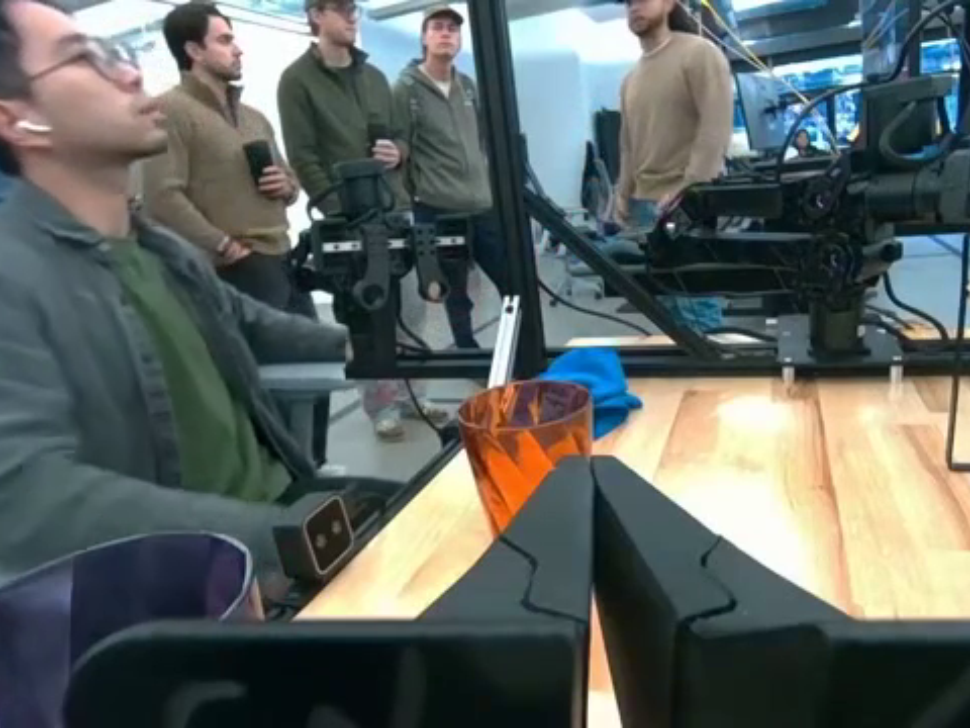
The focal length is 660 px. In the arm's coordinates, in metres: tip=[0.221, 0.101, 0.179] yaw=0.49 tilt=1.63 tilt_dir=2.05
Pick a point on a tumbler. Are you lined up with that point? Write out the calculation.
Tumbler: pixel (75, 627)
Going straight down, the gripper lands: below the picture
Error right in the picture: about -0.174 m
Error up in the picture: about 0.082 m
Picture right, in the arm's axes = (cos(yaw), sin(yaw)) = (cos(0.49), sin(0.49)) = (0.882, 0.471)
Picture up, in the arm's axes = (-sin(yaw), cos(yaw)) = (-0.471, 0.882)
Move = error right * picture right + error up * picture up = -0.174 * (0.882, 0.471) + 0.082 * (-0.471, 0.882) = (-0.192, -0.010) m
Goal = tip + move = (0.221, 0.101) + (-0.192, -0.010) = (0.029, 0.091) m
Length of the move = sqrt((-0.192)^2 + (-0.010)^2) = 0.192 m
Lined up (within 0.02 m)? 0.192 >= 0.02, so no
